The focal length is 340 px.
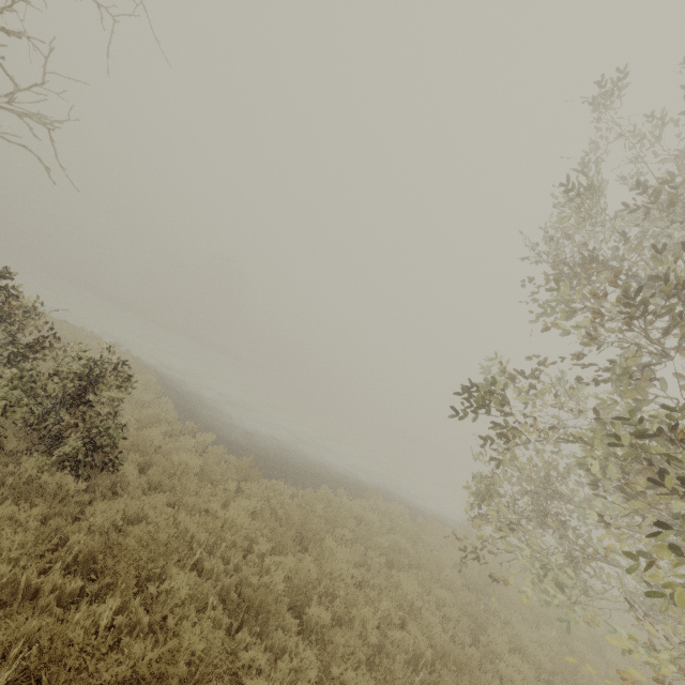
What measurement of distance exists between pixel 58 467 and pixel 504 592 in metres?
11.1

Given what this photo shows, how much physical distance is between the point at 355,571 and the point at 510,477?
4.06m

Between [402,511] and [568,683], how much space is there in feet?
21.9

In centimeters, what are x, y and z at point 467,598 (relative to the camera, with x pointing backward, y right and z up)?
(-841, 306, -629)

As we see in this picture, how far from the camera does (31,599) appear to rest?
3.88 m

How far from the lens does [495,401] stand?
4.48m

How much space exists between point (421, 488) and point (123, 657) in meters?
21.6

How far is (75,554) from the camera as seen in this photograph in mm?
4555

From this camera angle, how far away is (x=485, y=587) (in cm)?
945

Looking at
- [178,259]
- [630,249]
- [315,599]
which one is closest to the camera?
[630,249]

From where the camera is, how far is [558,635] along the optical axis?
918 cm

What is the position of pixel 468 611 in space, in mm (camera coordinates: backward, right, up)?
(-8016, 2943, -6300)

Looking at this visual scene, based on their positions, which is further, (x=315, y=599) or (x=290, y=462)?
(x=290, y=462)

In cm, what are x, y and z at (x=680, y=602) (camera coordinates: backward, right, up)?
(-283, 279, -215)

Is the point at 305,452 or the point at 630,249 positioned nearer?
the point at 630,249

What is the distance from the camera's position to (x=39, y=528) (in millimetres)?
4621

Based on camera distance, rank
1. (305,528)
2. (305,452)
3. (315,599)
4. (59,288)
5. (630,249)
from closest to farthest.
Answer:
(630,249) → (315,599) → (305,528) → (305,452) → (59,288)

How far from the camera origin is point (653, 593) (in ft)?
9.50

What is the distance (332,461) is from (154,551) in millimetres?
13339

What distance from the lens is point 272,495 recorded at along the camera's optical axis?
918 cm

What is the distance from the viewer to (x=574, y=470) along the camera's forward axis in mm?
7426

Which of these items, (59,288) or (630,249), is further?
(59,288)
